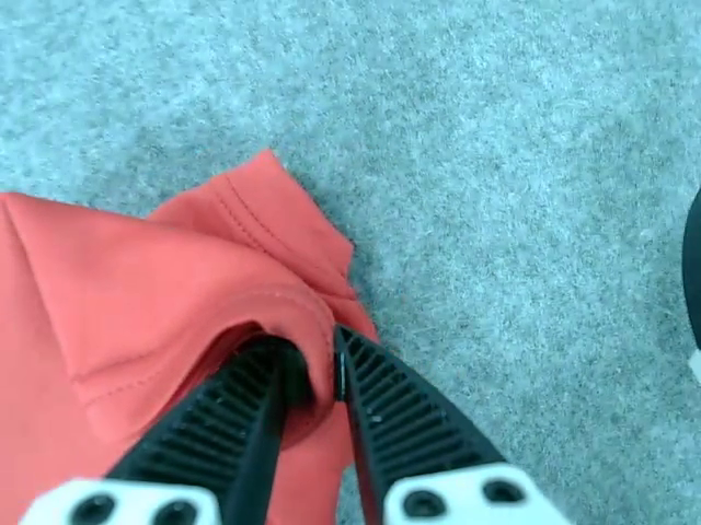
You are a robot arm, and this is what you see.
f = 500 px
Pick the nearer of the spot at (303, 210) and the spot at (625, 247).
=> spot at (303, 210)
Quick one: depth of the spot at (416, 57) in mm?
=> 243
Out of the spot at (577, 73) and the spot at (54, 98), which one is the farther away?
=> spot at (577, 73)
In this picture, how far from the camera is the spot at (498, 108) in mm?
=> 245
Camera distance of the spot at (602, 195) in mm?
=> 247
